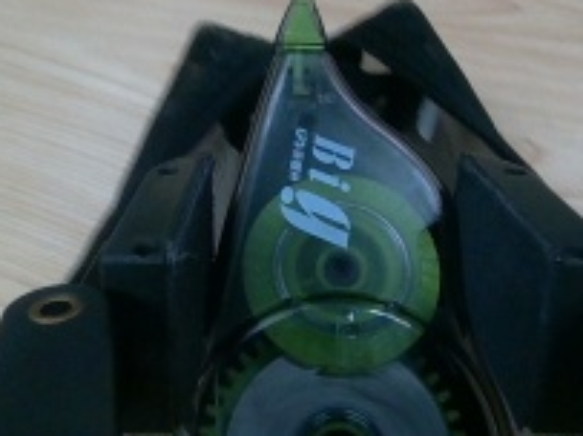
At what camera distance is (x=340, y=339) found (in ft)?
0.284

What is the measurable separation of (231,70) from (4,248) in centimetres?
11.5

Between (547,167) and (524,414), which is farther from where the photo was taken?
(547,167)

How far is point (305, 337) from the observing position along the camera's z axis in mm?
86

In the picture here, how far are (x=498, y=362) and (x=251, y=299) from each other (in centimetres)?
3.4

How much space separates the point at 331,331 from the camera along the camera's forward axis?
0.087 m

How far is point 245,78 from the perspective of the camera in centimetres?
15.1

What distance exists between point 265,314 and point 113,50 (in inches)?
7.72

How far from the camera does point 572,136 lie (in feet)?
0.693

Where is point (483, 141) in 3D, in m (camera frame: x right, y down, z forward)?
(0.042, -0.017, 0.139)

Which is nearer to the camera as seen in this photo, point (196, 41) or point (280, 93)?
point (280, 93)

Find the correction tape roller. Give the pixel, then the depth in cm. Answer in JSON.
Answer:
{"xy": [325, 308], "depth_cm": 8.8}

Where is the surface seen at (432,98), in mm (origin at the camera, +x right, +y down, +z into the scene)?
(33, -29, 149)

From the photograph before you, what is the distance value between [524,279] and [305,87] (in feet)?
0.150

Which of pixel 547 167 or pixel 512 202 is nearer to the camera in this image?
pixel 512 202

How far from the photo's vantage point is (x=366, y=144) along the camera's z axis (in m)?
0.098

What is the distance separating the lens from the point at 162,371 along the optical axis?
7.5 cm

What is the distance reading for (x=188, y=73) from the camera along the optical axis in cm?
15.9
